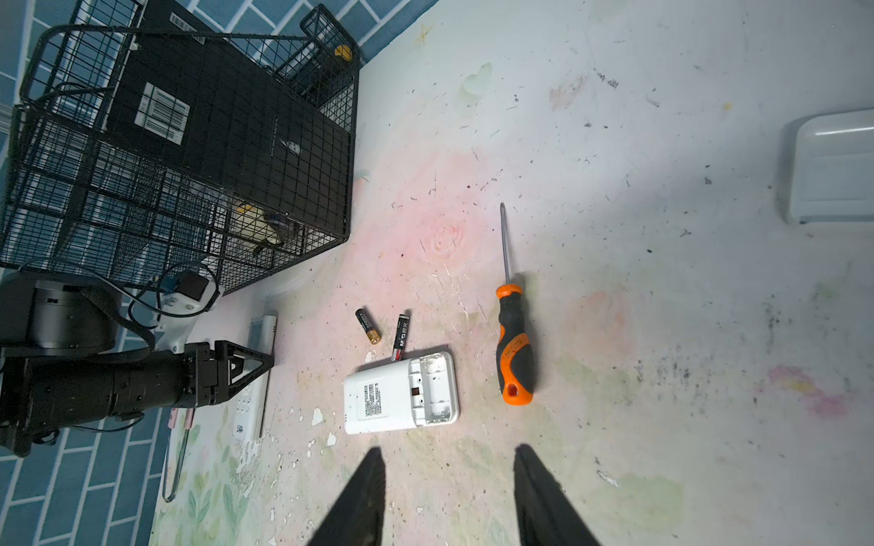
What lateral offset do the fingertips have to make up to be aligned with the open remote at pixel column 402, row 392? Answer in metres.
Maybe 0.034 m left.

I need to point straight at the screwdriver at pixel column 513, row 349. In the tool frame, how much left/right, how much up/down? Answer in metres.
Go 0.050 m right and 0.044 m down.

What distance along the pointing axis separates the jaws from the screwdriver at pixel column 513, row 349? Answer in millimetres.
109 mm forward.

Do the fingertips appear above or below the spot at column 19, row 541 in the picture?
In the picture, the fingertips are above the spot at column 19, row 541.

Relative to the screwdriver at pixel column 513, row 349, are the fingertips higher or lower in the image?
In the image, the fingertips appear lower than the screwdriver at pixel column 513, row 349.

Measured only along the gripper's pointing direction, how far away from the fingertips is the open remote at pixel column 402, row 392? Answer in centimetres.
Roughly 13.8 cm ahead of the tips.

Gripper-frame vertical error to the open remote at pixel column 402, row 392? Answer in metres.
It's 0.110 m down in the gripper's frame.

